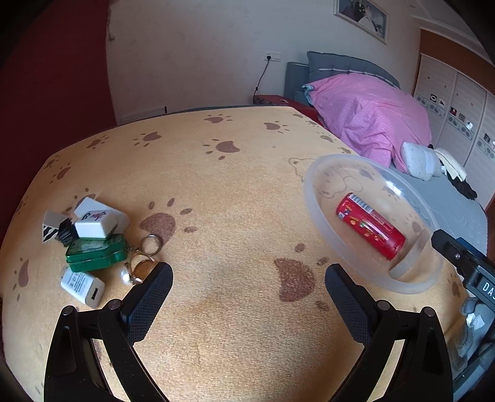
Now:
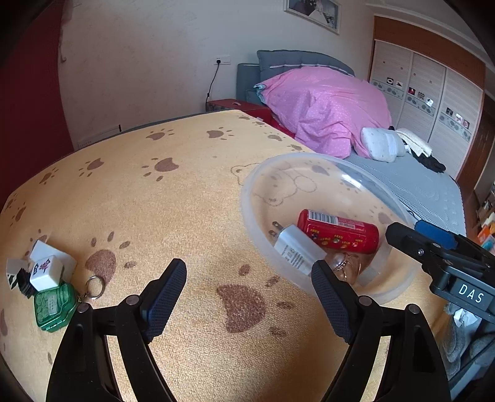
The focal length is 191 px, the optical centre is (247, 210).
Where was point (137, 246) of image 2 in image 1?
[200, 214]
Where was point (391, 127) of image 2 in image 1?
[431, 146]
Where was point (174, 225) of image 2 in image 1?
[236, 200]
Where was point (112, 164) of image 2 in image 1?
[171, 139]
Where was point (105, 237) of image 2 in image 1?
[164, 201]
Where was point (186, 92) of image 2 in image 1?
[234, 83]
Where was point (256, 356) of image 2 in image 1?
[302, 326]
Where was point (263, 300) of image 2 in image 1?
[313, 276]
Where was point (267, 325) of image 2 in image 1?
[314, 299]
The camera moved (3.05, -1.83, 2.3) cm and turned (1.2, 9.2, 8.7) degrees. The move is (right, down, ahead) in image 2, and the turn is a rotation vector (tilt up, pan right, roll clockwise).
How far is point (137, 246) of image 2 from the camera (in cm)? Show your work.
Match in image 1: (200, 214)
Lens distortion: too large to triangulate
Estimated depth ≈ 17.1 cm
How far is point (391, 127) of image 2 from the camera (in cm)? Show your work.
Match in image 1: (431, 146)
Lens distortion: too large to triangulate
Estimated depth ≈ 149.8 cm
